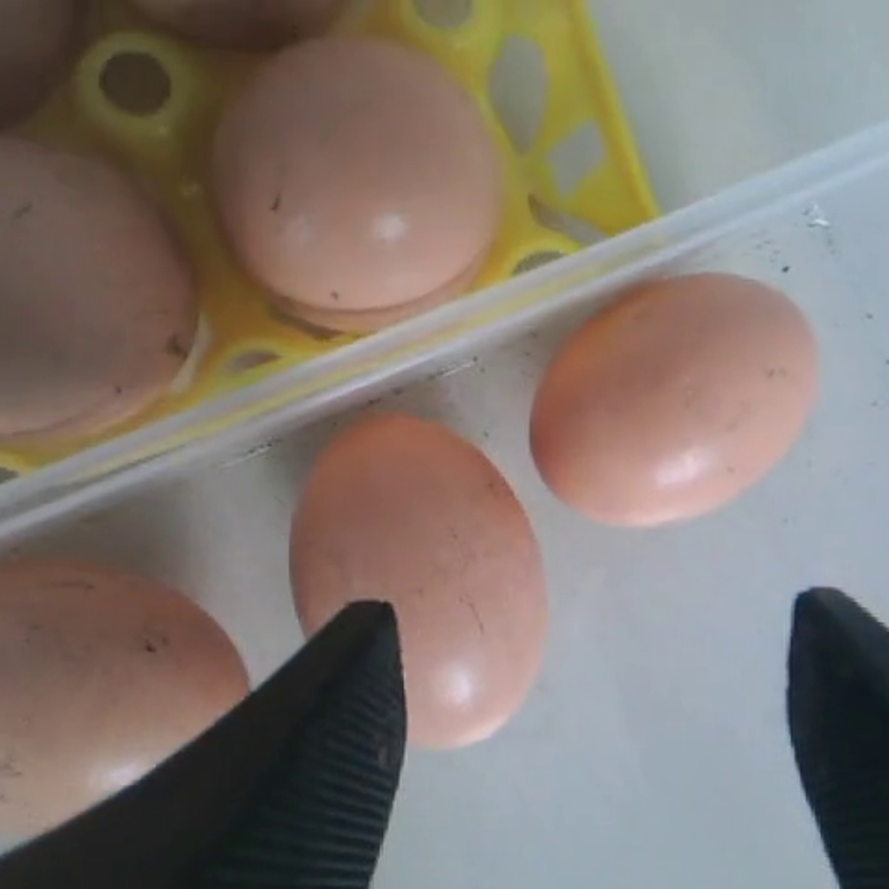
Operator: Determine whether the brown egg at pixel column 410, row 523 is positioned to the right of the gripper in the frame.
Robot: No.
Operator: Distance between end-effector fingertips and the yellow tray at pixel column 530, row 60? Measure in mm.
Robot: 111 mm.
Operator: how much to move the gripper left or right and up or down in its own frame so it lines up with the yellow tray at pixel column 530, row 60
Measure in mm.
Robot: 10 mm to the left / 75 mm up.
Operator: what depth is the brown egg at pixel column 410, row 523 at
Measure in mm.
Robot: 148 mm.
